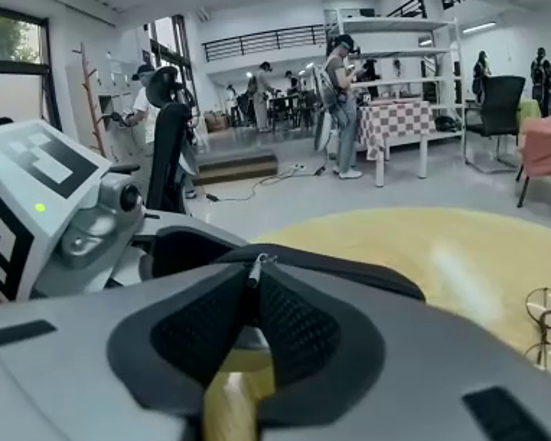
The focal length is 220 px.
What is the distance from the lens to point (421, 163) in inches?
76.68

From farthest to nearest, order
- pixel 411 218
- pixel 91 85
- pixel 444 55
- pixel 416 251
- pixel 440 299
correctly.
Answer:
1. pixel 444 55
2. pixel 91 85
3. pixel 411 218
4. pixel 416 251
5. pixel 440 299

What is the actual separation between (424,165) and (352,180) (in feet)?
2.496

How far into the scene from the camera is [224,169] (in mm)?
2926

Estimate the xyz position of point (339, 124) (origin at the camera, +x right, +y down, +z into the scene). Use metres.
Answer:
(0.655, -0.917, 1.974)

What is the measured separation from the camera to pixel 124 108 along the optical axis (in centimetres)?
219.7

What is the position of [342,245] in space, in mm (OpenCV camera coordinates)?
(90, 36, 299)

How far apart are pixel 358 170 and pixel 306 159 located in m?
0.871

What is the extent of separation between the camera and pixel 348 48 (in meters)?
1.601

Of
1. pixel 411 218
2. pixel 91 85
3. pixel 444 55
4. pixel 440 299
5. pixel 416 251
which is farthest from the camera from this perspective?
pixel 444 55

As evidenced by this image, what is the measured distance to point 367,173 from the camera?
237.7cm

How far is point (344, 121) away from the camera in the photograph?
1924 mm

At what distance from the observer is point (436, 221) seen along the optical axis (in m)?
0.296

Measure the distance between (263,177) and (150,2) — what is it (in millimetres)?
3261

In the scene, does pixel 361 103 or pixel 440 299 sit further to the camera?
pixel 361 103

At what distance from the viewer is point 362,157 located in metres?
2.824

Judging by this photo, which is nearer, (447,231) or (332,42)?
(447,231)

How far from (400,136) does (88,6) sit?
13.490 ft

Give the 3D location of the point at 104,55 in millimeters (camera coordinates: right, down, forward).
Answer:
(-2091, -1862, 1656)

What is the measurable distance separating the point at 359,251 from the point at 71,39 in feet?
11.361

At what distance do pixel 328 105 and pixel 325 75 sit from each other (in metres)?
0.295

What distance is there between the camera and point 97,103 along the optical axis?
169.4 cm

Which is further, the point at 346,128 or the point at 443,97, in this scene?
the point at 443,97
